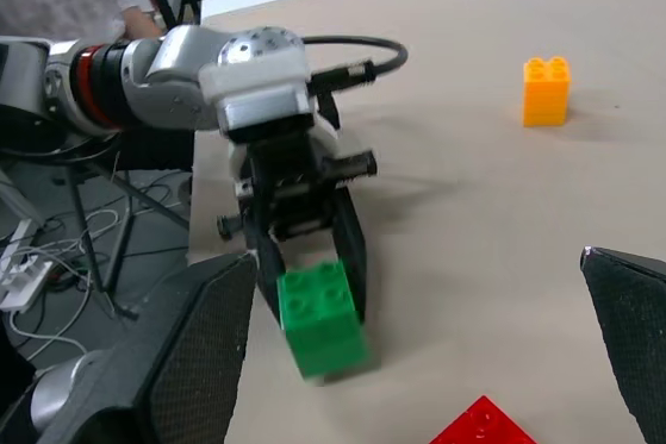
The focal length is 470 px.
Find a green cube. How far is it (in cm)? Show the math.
Position in the image: (322, 325)
Endpoints: (304, 270), (335, 372)
Span in pixels = sqrt((335 - 304)^2 + (372 - 270)^2) = 107 px
True span: about 4.8 cm
Distance = focal length * true span / span in pixels = 470 * 4.8 / 107 = 21.1 cm
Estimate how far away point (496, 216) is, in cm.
28.4
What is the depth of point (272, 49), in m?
0.255
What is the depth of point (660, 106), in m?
0.347
